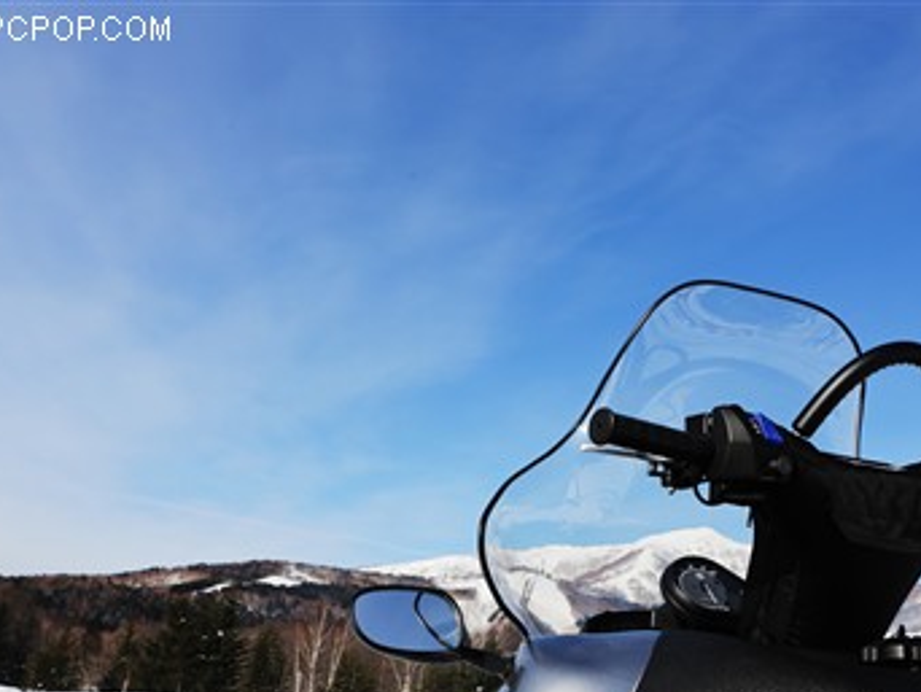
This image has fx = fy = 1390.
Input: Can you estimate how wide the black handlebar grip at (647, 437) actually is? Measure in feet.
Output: about 0.1 feet
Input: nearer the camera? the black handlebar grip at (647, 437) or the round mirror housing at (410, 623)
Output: the black handlebar grip
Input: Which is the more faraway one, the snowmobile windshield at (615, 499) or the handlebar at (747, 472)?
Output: the snowmobile windshield
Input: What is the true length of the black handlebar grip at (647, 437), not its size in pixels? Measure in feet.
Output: about 0.4 feet
